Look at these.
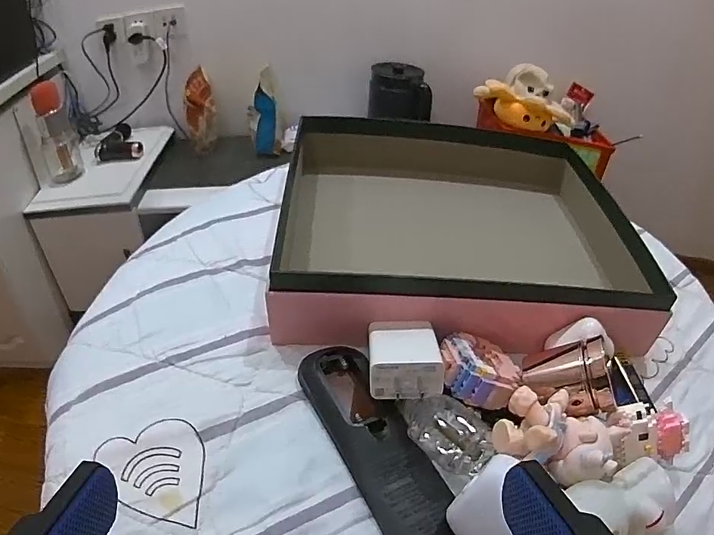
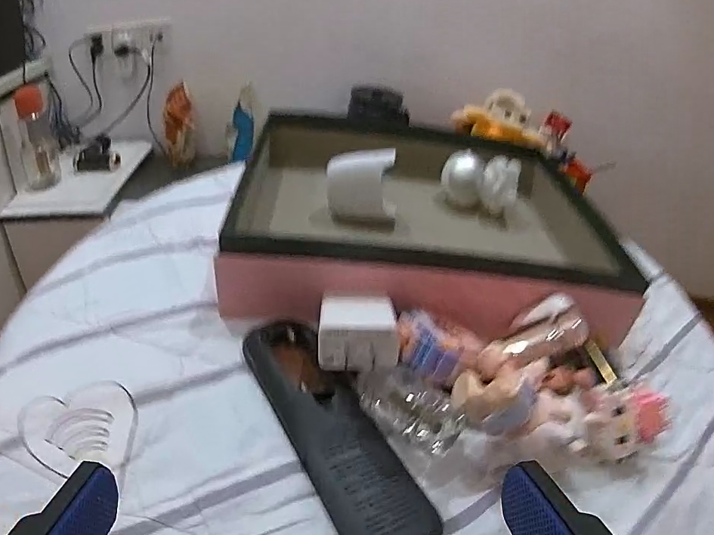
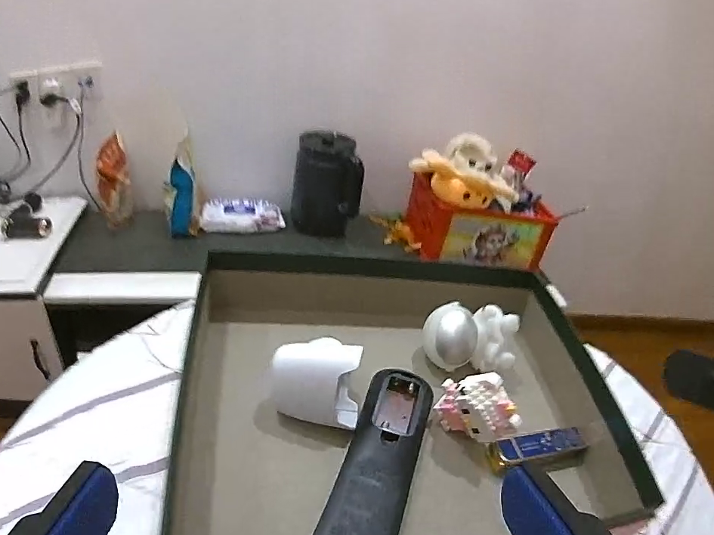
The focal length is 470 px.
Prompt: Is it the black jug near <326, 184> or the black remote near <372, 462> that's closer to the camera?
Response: the black remote

